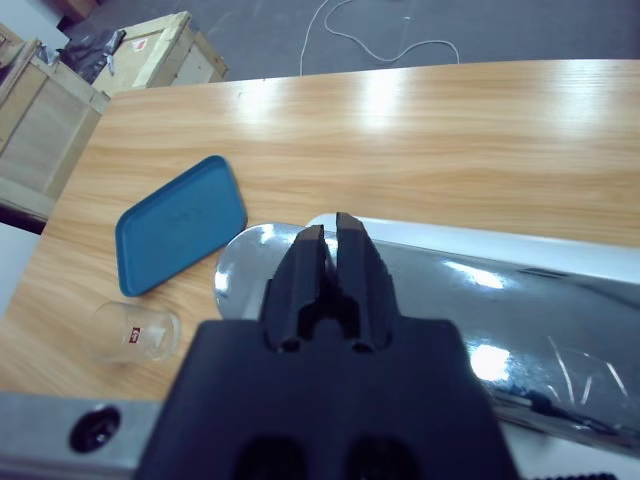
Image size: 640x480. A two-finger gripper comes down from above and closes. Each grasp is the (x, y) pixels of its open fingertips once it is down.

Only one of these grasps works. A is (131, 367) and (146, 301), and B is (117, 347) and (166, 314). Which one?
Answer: A

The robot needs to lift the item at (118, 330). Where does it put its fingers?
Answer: [[121, 367], [133, 299]]

